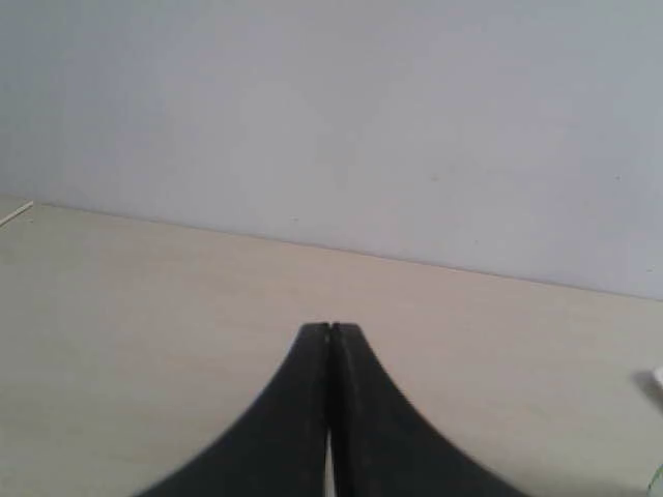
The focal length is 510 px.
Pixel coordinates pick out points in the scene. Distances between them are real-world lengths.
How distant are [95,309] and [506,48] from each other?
1.709 ft

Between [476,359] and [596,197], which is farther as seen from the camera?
[596,197]

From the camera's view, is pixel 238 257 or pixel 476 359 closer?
pixel 476 359

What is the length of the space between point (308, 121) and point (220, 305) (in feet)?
0.829

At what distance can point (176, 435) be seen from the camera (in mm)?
378

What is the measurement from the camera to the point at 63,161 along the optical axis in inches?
27.04

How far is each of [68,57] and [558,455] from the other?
665 millimetres

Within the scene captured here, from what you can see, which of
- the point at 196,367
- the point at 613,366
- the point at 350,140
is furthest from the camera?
the point at 350,140

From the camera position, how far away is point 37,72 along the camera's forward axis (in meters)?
0.634

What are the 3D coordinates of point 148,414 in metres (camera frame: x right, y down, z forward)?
(-0.138, 0.145, 0.393)

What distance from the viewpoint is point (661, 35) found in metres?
0.564

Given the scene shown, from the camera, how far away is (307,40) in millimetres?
594

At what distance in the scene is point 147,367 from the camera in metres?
0.440

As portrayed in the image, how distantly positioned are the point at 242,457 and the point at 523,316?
0.603 metres

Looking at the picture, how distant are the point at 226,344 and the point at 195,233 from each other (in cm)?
25.0

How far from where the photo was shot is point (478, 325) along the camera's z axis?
57.7 centimetres

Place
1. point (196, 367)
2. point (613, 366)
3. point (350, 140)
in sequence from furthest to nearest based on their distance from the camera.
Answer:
point (350, 140) → point (613, 366) → point (196, 367)

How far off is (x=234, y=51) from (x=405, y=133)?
0.228 meters

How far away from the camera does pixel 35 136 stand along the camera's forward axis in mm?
673

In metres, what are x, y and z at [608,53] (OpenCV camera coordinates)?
(0.313, -0.193, 0.578)

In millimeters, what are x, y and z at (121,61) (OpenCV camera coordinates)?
(-251, -198, 620)

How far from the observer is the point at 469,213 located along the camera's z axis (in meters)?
0.682
